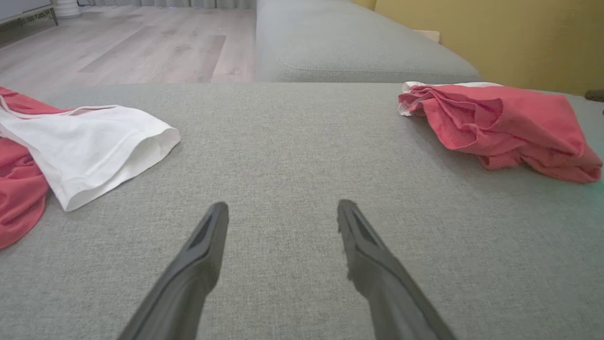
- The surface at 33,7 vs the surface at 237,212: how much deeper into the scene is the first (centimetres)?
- How much farther the surface at 33,7 is than the surface at 237,212 from the camera: 175.3 cm.
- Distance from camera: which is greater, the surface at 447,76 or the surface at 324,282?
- Of the surface at 447,76 and the surface at 324,282, the one with the larger depth is the surface at 447,76.
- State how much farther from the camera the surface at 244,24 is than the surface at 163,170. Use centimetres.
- Relative to the surface at 163,170, the surface at 244,24 is further back by 243.7 cm.
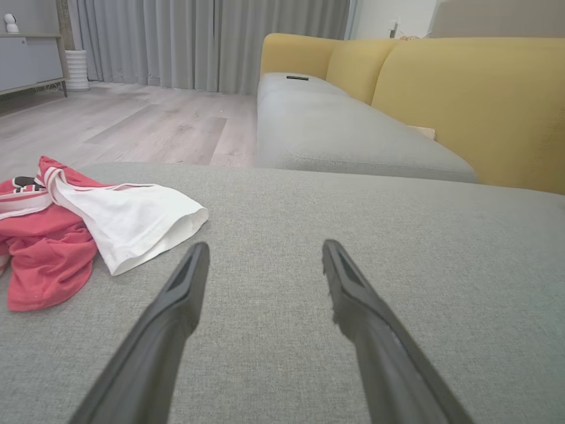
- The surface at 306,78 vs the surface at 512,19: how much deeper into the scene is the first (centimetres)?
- How much farther the surface at 306,78 is than the surface at 512,19 from the camera: 96.8 cm.
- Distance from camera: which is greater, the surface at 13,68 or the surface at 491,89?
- Of the surface at 13,68 and the surface at 491,89, the one with the larger depth is the surface at 13,68.
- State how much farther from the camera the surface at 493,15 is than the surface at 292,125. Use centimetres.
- Relative to the surface at 292,125, the surface at 493,15 is further back by 36.7 cm.
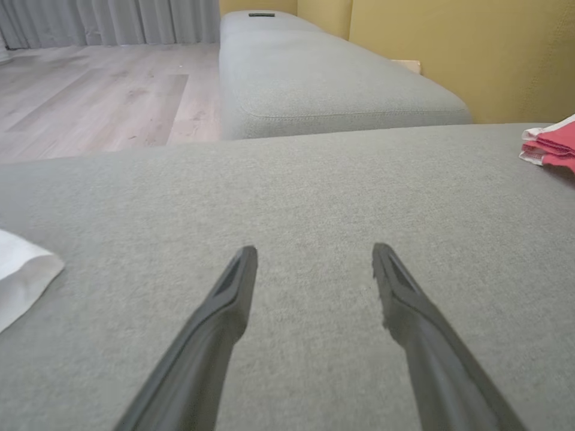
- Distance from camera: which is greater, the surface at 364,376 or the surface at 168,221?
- Of the surface at 364,376 and the surface at 168,221, the one with the larger depth is the surface at 168,221.
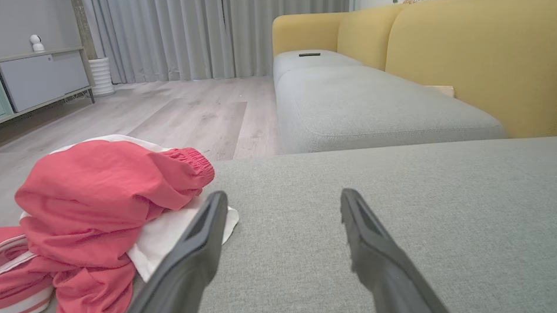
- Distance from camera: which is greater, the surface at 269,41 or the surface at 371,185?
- Of the surface at 269,41 and the surface at 371,185, the one with the larger depth is the surface at 269,41.
